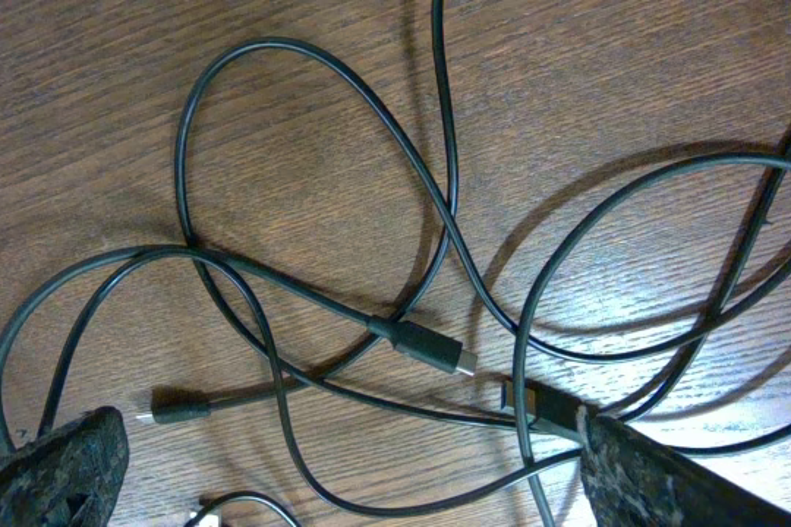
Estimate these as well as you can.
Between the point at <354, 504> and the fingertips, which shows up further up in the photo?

The fingertips.

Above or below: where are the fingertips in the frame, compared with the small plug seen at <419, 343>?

Below.

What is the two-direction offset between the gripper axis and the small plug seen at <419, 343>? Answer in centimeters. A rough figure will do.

2 cm to the right / 3 cm down.

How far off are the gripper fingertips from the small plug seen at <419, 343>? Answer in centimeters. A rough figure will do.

8 cm.

